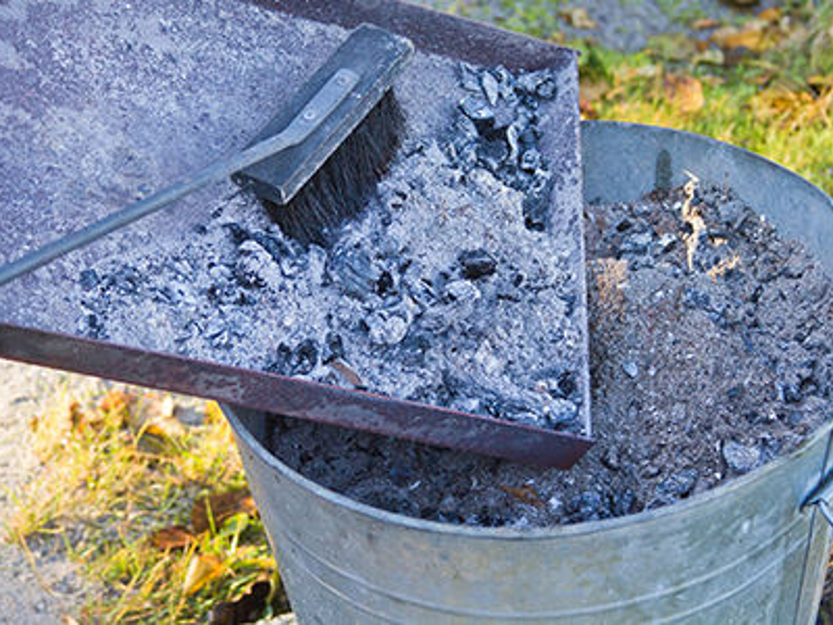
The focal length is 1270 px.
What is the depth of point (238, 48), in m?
0.771
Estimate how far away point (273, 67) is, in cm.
77.5
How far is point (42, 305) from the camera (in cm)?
64.5
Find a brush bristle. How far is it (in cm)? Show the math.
Position in the image: (344, 178)
Edges: (292, 236), (402, 109)
Size in pixels = sqrt((402 - 292)^2 + (236 - 109)^2) = 168 px
Real size: about 9.8 cm
Depth = focal length * real size / size in pixels = 1270 * 9.8 / 168 = 74.1 cm
